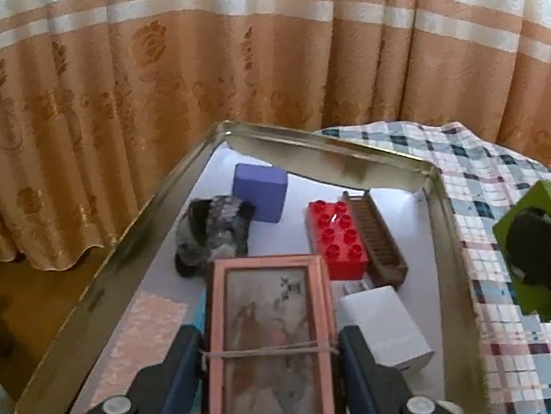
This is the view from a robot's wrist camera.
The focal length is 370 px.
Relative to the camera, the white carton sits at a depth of 7.5 in.
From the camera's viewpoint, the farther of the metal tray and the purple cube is the purple cube.
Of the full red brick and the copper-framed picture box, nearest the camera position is the copper-framed picture box.
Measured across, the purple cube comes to 1.6 in.
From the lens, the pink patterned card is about 6.3 in away.
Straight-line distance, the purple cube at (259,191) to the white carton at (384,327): 5.1 in.
